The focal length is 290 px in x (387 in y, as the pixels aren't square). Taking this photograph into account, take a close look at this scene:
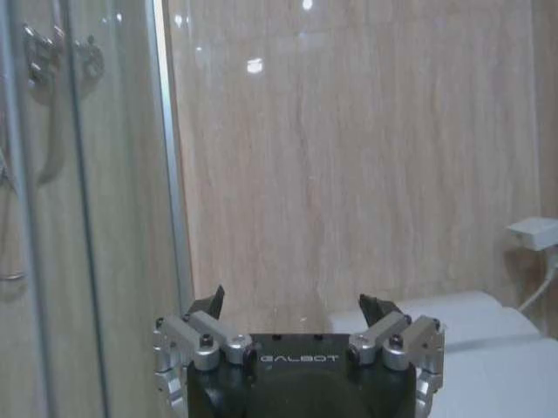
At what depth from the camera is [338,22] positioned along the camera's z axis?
82.1cm

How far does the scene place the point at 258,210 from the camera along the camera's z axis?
2.701ft

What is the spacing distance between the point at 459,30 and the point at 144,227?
1001mm

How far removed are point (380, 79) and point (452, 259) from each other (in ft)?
1.492

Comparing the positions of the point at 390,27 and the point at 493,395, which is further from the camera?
the point at 390,27

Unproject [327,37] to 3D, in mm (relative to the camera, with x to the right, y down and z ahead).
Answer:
(133, -387, 821)

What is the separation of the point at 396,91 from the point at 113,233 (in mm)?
863

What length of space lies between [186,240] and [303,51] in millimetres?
532

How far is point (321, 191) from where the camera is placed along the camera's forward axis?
82.4 cm

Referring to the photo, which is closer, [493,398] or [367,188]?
[493,398]

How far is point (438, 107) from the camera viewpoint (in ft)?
2.694

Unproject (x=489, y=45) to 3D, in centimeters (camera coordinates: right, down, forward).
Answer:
(61.1, -37.0, 82.0)

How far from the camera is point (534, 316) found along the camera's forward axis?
0.833 metres

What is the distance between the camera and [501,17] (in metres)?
0.821

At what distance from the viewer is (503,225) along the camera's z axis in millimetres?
835

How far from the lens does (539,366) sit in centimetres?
48.6

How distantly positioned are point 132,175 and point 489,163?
1.043 metres

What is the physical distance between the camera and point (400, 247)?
2.738 feet

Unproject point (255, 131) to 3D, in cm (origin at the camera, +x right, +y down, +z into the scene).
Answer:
(-7.6, -17.9, 82.1)

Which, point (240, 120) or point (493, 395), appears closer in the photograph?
point (493, 395)

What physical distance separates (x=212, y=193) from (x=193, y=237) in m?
0.111
